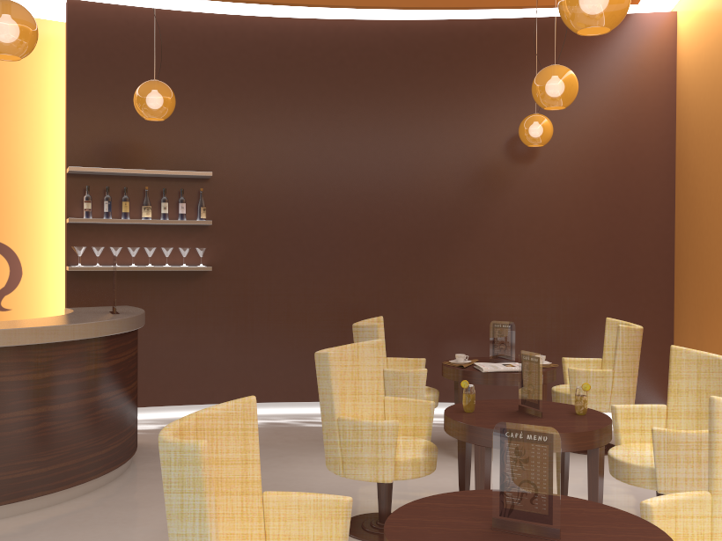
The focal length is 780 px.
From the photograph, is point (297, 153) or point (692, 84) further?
point (297, 153)

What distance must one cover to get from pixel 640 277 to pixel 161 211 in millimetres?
4486

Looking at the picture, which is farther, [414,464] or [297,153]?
[297,153]

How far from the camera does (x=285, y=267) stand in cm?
749

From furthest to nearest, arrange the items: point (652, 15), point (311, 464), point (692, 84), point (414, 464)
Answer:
point (652, 15) → point (692, 84) → point (311, 464) → point (414, 464)

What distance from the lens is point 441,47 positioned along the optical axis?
7531 millimetres

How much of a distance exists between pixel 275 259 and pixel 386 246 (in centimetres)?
109

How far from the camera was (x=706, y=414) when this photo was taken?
14.4 feet

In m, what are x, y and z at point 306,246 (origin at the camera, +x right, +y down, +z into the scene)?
(-0.52, -0.23, 7.51)

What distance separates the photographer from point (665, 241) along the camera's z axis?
24.2 feet

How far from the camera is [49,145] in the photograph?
7.51 meters

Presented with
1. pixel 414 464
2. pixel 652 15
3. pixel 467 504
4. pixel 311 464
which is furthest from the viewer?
pixel 652 15

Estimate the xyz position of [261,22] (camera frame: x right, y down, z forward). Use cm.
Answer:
(-95, -237, 740)

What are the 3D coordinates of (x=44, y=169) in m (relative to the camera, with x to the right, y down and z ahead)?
(-3.08, -0.99, 7.49)

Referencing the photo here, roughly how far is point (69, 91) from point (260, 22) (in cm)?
188

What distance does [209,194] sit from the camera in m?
7.33

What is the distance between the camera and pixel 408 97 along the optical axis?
754 cm

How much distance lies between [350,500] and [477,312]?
498cm

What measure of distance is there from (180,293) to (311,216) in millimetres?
1441

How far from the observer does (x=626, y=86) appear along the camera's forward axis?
291 inches

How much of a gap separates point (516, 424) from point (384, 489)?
2.08 m

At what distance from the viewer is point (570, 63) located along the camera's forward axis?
7.44 meters

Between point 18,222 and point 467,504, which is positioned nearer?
point 467,504
